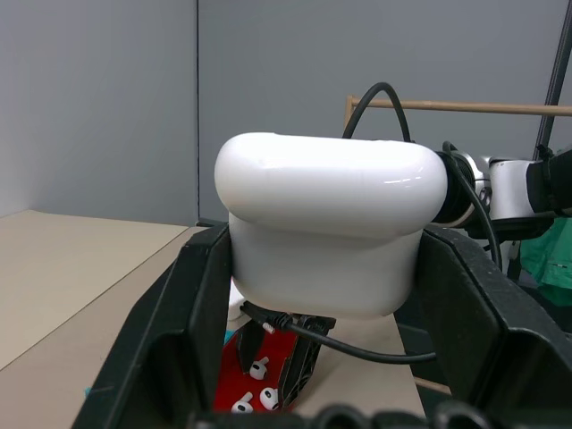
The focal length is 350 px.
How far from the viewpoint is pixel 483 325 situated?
6.1 cm

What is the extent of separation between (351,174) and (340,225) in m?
0.012

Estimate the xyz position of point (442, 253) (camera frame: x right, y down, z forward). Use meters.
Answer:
(0.036, 0.009, 0.079)

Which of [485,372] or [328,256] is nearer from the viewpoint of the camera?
[485,372]

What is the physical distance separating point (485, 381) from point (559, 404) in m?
0.011

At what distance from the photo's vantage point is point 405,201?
73 millimetres

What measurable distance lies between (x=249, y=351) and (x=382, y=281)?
231 millimetres

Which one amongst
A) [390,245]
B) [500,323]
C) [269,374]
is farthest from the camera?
[269,374]

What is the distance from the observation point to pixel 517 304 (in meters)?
0.061

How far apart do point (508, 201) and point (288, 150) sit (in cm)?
28.5

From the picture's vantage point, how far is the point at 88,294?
45.2cm

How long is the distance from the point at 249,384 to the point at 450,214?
22.6 centimetres

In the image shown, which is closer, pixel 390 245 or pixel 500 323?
pixel 500 323

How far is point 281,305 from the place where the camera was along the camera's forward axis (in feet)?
0.317

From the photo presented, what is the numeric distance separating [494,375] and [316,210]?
4.5 cm

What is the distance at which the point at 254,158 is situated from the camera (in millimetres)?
78

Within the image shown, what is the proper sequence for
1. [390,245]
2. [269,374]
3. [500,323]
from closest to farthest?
[500,323]
[390,245]
[269,374]

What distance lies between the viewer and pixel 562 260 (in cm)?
99.9

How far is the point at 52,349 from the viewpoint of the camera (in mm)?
354

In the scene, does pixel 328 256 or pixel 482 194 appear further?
pixel 482 194

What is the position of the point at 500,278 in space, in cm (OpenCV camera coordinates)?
(4.1, 1.2, 6.6)

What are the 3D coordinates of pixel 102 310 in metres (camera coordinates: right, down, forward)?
(-0.224, 0.116, 0.424)

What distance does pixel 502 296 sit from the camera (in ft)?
0.205
